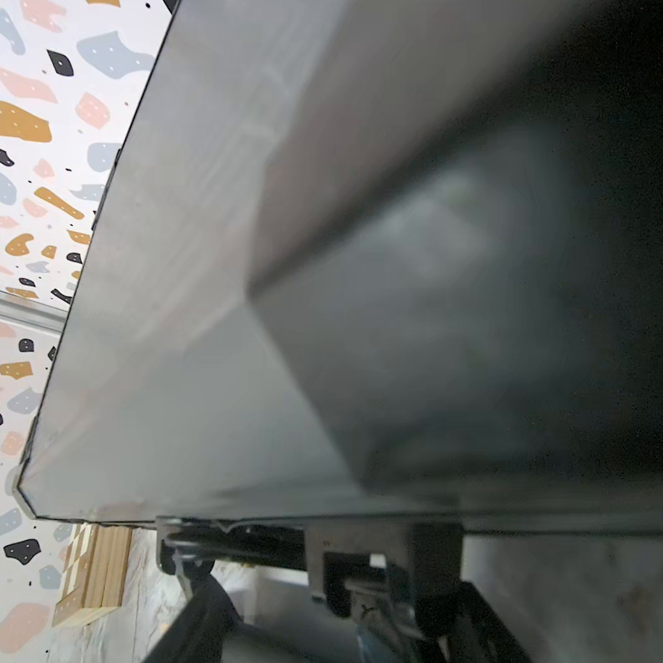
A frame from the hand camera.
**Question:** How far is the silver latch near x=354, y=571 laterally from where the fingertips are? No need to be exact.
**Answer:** From here, 4 mm right.

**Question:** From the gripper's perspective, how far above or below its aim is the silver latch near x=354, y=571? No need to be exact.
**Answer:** 3 mm up relative to the gripper axis.

